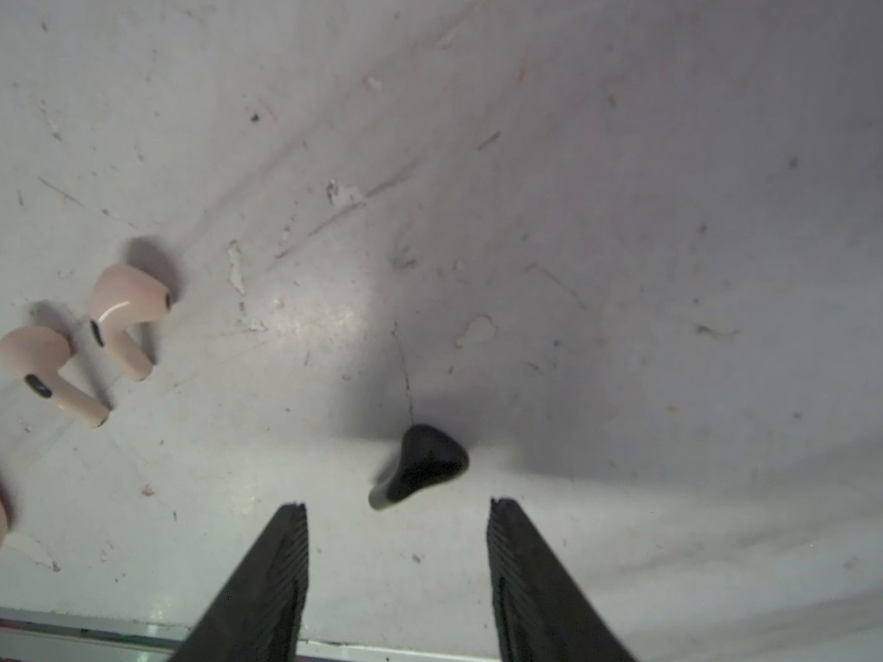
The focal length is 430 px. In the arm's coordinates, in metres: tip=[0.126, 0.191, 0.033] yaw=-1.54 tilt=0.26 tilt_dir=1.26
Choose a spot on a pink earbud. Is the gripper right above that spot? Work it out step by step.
Pink earbud: at (132, 299)
Going straight down, the gripper lands at: (399, 484)
Gap right in the image: about -0.063 m
Gap up in the image: about 0.040 m
Image right, in the arm's axes = (cos(yaw), sin(yaw)) = (cos(-1.54), sin(-1.54)) = (0.031, -1.000)
Image up, in the arm's axes = (-sin(yaw), cos(yaw)) = (1.000, 0.031)
Move = gap right * image right + gap up * image up = -0.063 * (0.031, -1.000) + 0.040 * (1.000, 0.031) = (0.038, 0.064) m
Target = tip + move = (0.126, 0.191) + (0.038, 0.064) = (0.164, 0.255) m
Distance to move = sqrt(0.038^2 + 0.064^2) = 0.074 m
Lined up (within 0.02 m)? 0.074 >= 0.02, so no
